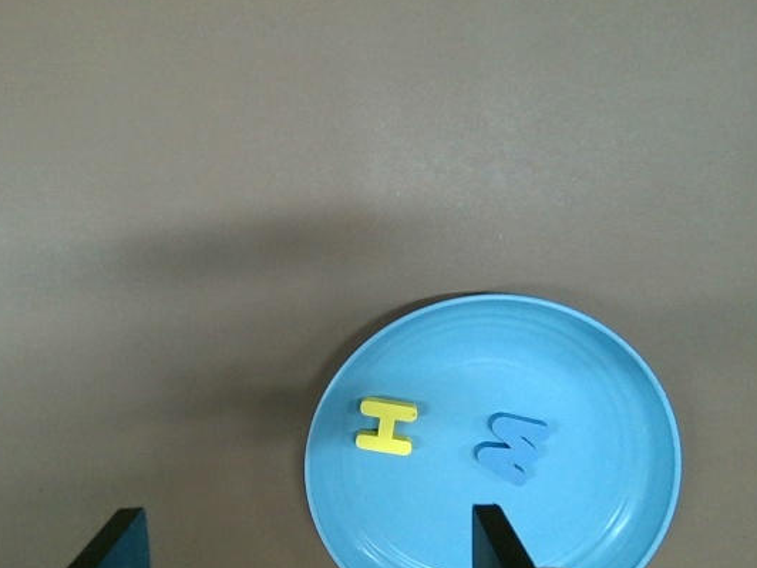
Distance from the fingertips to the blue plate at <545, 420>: 0.185m.
